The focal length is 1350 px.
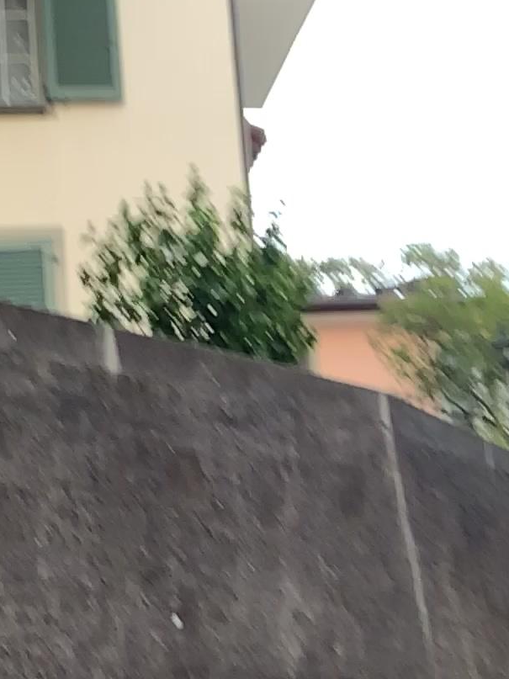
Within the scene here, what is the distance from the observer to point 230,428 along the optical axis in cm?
436

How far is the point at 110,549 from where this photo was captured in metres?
3.69

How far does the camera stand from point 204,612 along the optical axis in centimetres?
396

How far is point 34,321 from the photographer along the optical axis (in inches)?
145

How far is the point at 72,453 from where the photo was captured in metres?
3.68

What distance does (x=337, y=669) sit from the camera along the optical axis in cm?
444

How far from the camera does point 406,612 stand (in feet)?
16.1
